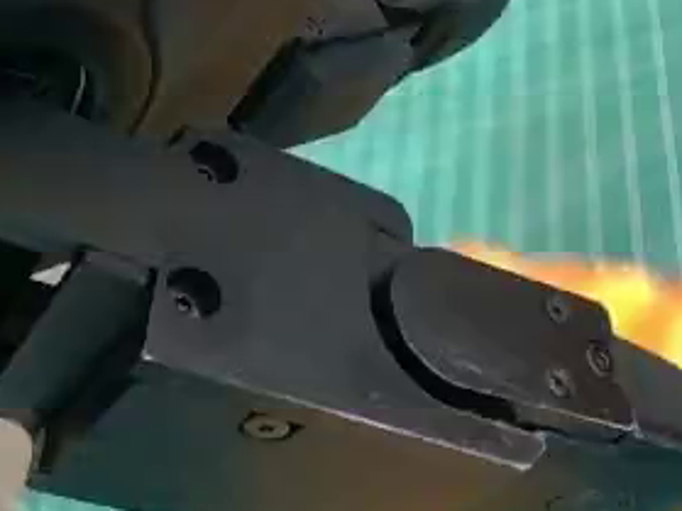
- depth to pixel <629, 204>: 221 mm
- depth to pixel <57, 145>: 69 mm
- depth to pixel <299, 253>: 78 mm
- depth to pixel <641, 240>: 214 mm
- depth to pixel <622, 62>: 247 mm
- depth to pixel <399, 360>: 78 mm
